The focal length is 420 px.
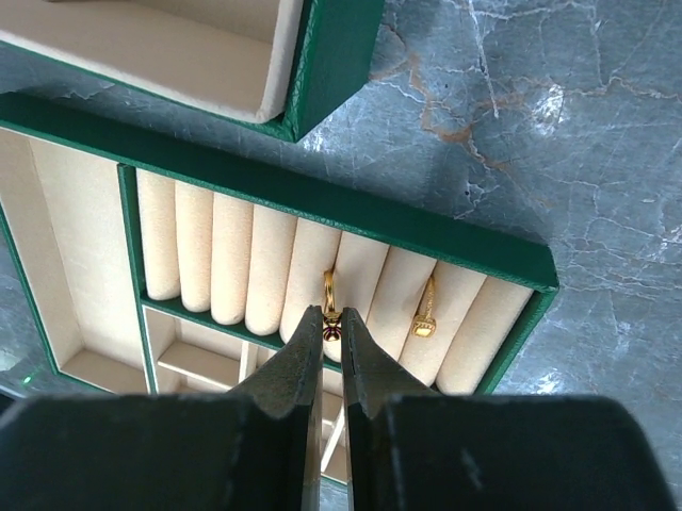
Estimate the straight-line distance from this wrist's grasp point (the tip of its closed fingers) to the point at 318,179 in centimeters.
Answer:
4.9

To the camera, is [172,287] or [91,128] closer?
[91,128]

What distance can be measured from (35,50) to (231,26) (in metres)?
0.059

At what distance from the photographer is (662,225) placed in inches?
4.97

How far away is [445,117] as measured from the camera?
0.127 meters

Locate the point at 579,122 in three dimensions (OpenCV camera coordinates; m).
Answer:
(0.068, -0.038, 0.118)

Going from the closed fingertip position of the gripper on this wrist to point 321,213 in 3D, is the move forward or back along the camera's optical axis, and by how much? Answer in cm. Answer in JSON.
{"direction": "back", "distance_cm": 1.8}

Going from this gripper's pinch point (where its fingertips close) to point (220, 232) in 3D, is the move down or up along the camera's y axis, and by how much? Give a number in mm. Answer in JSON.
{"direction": "up", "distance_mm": 29}

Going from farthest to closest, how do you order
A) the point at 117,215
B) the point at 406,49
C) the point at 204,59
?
the point at 117,215 > the point at 406,49 > the point at 204,59

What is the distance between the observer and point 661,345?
0.486 ft

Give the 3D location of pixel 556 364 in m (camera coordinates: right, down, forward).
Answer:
(0.087, 0.043, 0.166)

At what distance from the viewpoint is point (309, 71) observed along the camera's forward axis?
7.5 cm

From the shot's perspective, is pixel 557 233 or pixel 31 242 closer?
pixel 557 233

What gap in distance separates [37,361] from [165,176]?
23.5 centimetres

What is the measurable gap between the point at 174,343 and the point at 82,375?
6.6 centimetres

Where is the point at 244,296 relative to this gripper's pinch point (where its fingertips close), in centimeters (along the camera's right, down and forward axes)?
(-3.6, -0.5, 1.9)

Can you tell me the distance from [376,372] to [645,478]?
0.193 feet

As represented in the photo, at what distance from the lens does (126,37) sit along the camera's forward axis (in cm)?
9.5

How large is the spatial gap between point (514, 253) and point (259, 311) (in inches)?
3.81

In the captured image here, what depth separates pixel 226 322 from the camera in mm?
177

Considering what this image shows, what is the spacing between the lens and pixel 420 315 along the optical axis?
0.148 metres

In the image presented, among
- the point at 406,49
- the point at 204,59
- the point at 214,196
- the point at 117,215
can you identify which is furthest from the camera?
the point at 117,215

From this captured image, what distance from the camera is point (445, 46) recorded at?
11.7 centimetres

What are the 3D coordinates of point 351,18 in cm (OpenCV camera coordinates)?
(0.3, -5.0, 8.7)

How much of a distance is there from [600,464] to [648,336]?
14.9 cm

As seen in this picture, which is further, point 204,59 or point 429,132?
point 429,132

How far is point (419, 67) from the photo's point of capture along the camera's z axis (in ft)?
0.399
